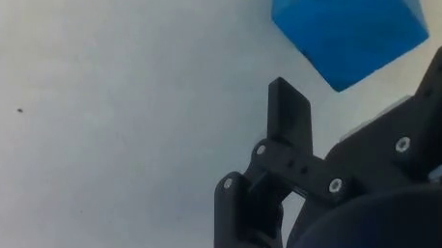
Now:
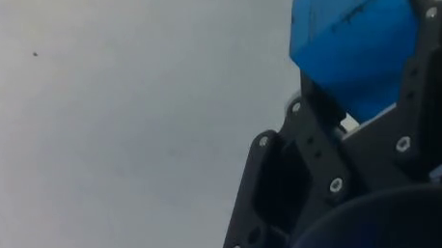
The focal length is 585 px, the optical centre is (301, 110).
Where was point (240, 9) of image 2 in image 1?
[268, 66]
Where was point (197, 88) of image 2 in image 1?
[211, 151]
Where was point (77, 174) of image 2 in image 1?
[67, 237]
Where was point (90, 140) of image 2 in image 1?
[83, 203]
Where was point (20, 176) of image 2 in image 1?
[2, 237]
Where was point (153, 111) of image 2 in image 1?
[158, 174]
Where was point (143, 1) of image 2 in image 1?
[151, 55]
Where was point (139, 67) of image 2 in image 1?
[143, 126]
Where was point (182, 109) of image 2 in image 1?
[192, 173]
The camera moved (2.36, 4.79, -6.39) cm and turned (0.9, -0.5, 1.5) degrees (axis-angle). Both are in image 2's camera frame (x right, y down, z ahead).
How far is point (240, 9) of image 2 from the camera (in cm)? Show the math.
Same point in image 1: (268, 66)
Lens distortion: small
Without the rotation = (268, 66) rotated by (-0.9, 0.5, -1.5) degrees = (272, 76)
Parallax in y = 76 − 9 = 67 px
Pixels from centre = 76 − 110 = -34 px
Depth = (focal length × move down − pixels from centre × move ahead) / parallax = (585 × 4.79 − (-34) × (-6.39)) / 67 = (2802.15 − 217.26) / 67 = 2584.89 / 67 = 38.6 cm
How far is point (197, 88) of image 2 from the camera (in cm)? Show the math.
Same point in image 1: (211, 151)
Lens distortion: small
Without the rotation = (211, 151) rotated by (-0.9, 0.5, -1.5) degrees = (217, 162)
Parallax in y = 162 − 88 = 74 px
Pixels from centre = 162 − 110 = 52 px
Depth = (focal length × move down − pixels from centre × move ahead) / parallax = (585 × 4.79 − 52 × (-6.39)) / 74 = (2802.15 − (-332.28)) / 74 = 3134.43 / 74 = 42.4 cm
